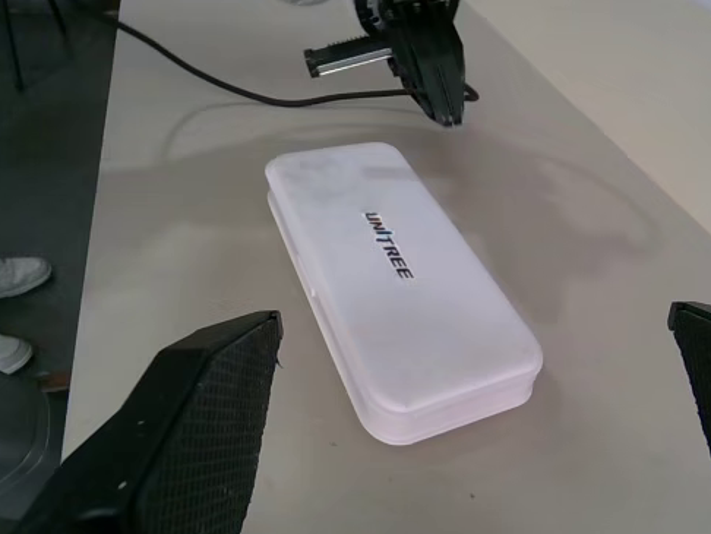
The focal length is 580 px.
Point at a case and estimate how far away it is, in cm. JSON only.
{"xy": [435, 354], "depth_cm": 24.8}
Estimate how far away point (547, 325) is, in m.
0.310
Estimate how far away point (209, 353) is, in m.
0.074
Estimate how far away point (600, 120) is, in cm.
49.1
